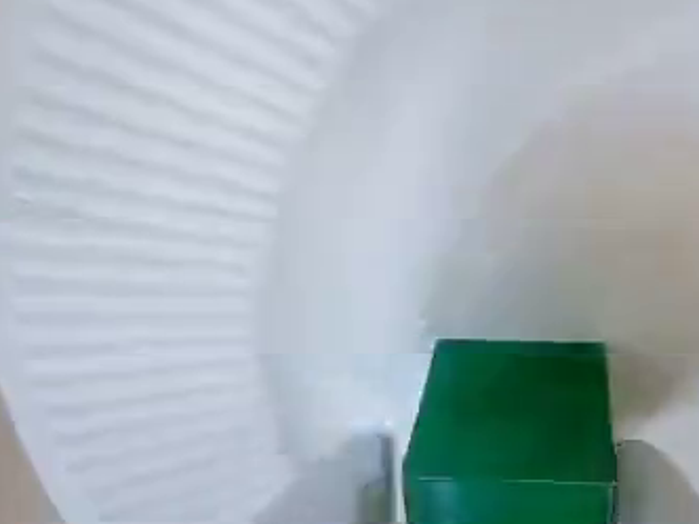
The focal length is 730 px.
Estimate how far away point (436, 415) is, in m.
0.080
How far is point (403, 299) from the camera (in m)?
0.089
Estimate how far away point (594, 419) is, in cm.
8.0
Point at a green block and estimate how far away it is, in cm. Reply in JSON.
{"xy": [512, 457], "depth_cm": 7.5}
